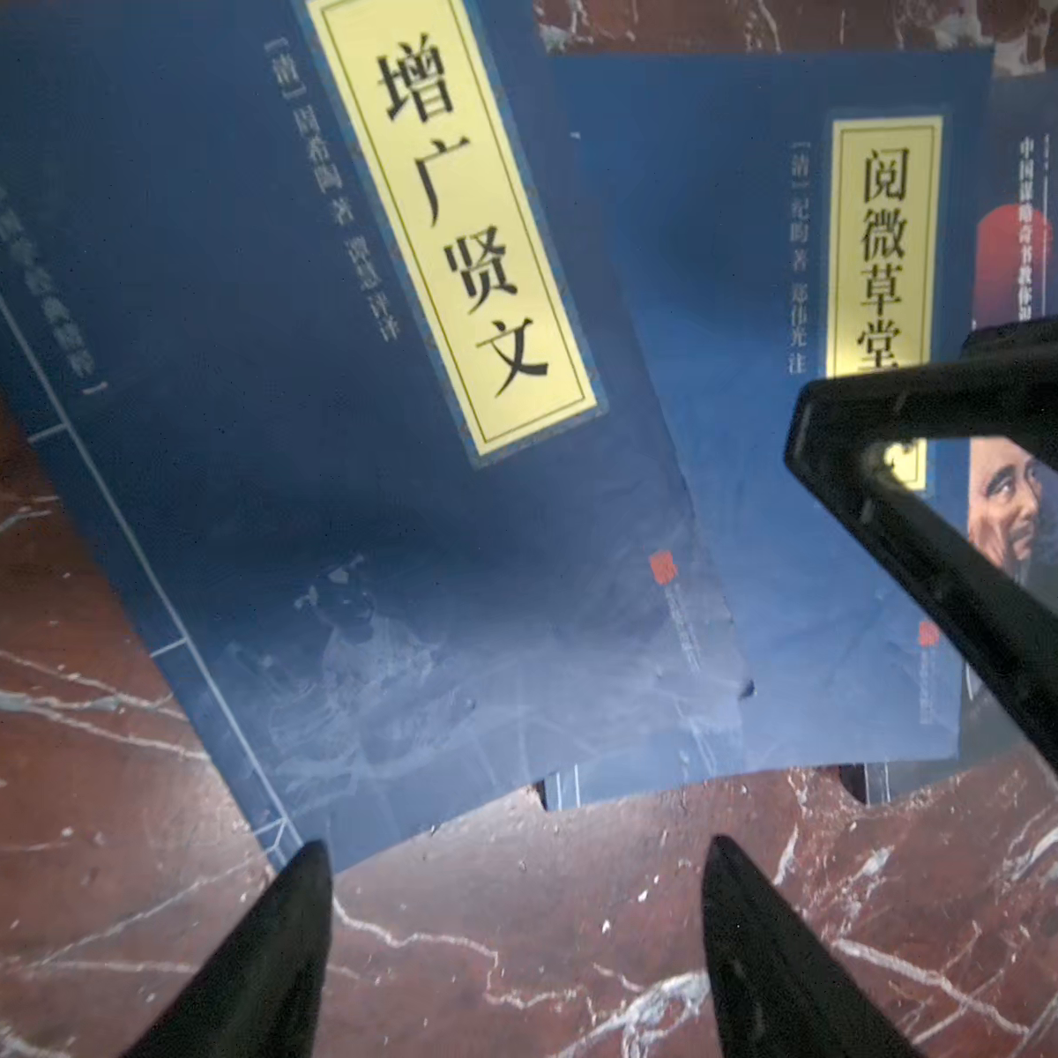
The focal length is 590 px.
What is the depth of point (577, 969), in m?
0.194
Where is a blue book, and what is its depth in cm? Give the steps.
Location: (249, 229)
Edge pixels: (56, 486), (621, 301)
Span in pixels = sqrt((621 - 56)**2 + (486 - 301)**2) = 595 px
Real span ~ 12.9 cm
Distance from the camera = focal length * real span / span in pixels = 590 * 12.9 / 595 = 12.8 cm
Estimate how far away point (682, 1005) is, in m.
0.210
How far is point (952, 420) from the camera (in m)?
0.081
